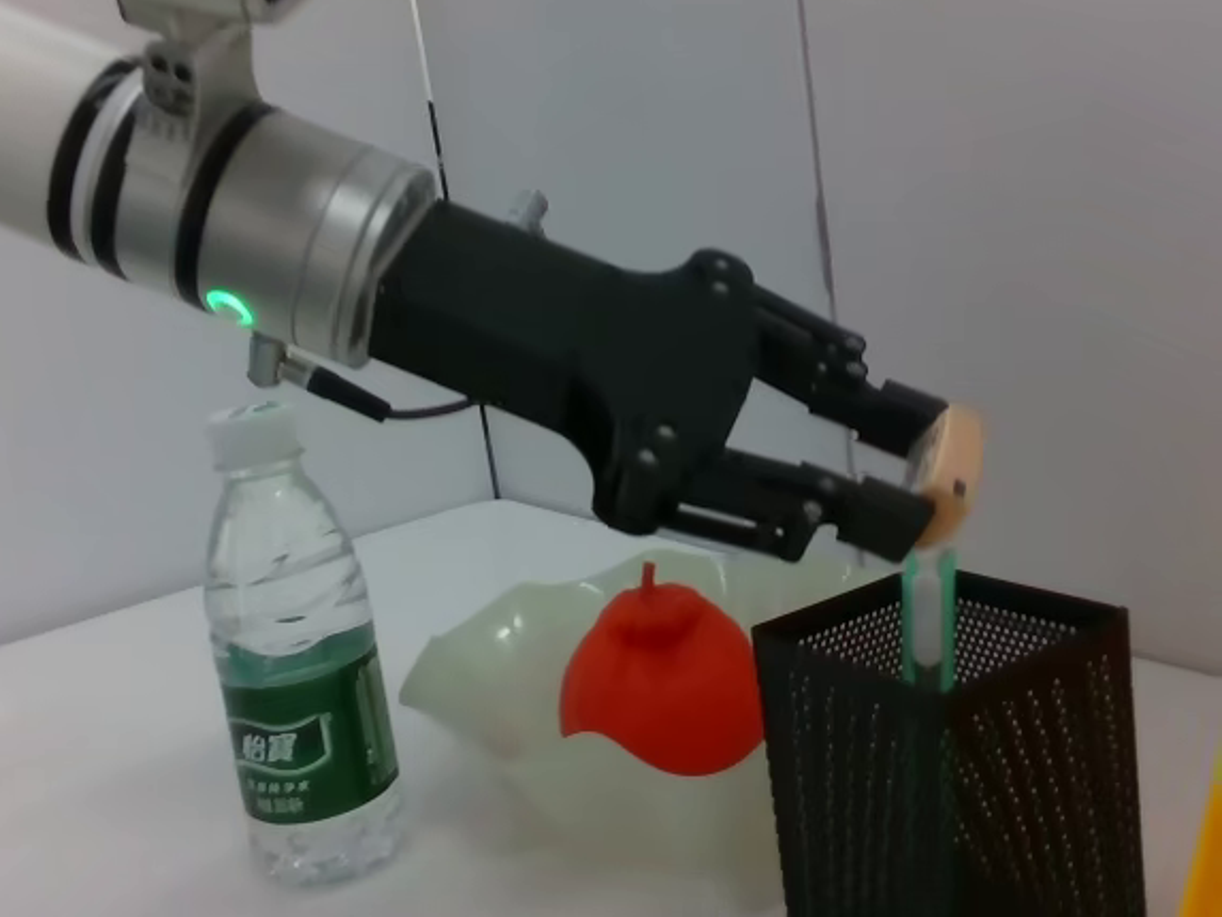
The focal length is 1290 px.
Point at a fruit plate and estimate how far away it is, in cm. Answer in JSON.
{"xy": [495, 672], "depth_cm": 57.1}
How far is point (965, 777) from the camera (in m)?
0.314
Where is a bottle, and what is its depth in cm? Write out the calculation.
Pixel: (299, 696)
Edges: (214, 657), (374, 629)
Size in the image = sqrt((374 - 214)^2 + (657 - 629)^2) = 162 px
Real size: about 5.8 cm
Depth = focal length * real size / size in the image = 1290 * 5.8 / 162 = 46.2 cm
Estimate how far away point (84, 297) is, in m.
0.871
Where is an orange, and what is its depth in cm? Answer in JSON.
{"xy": [664, 672], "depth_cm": 50.4}
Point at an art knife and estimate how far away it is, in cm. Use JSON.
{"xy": [924, 619], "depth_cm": 37.9}
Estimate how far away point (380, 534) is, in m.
0.973
